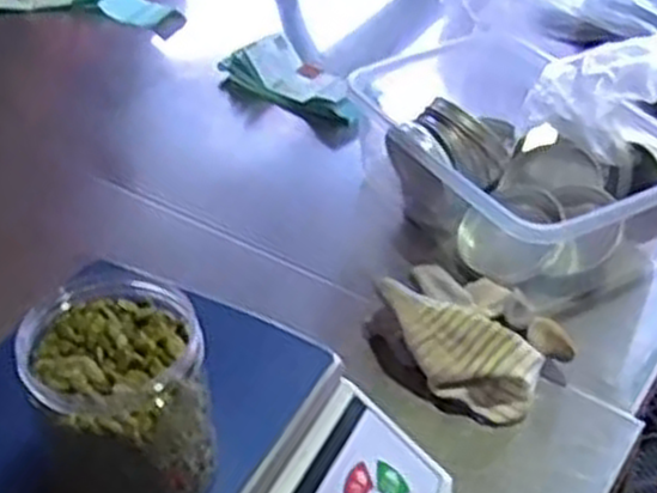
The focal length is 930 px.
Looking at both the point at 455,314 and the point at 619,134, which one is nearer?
the point at 455,314

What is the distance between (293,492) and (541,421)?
22.9cm

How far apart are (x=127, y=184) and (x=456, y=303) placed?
352mm

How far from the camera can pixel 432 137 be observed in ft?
2.532

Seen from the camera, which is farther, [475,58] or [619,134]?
[475,58]

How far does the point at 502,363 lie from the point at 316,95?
1.413 ft

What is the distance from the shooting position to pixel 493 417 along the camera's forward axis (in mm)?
661

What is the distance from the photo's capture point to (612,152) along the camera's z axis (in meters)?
0.767

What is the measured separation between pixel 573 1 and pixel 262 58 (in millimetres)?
355

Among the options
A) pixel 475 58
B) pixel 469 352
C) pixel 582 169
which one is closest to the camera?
pixel 469 352

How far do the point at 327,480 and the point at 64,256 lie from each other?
43.6cm

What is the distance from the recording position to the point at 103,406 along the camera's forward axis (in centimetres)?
41.7

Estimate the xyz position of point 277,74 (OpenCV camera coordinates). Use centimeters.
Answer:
(-5.6, -18.7, 101.2)

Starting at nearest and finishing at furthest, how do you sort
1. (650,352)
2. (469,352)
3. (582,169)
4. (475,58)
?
1. (469,352)
2. (650,352)
3. (582,169)
4. (475,58)

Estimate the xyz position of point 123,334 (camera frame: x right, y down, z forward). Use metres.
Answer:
(-0.100, 0.043, 0.456)

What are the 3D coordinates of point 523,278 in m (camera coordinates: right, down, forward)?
(0.156, 0.025, 0.754)

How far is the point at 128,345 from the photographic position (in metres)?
0.444

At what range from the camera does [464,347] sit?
65.6cm

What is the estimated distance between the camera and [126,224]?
85.8 cm

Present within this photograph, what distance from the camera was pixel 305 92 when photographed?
1006 millimetres

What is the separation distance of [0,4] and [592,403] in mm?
889

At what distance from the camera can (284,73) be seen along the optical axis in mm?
1013

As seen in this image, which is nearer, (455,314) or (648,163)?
(455,314)
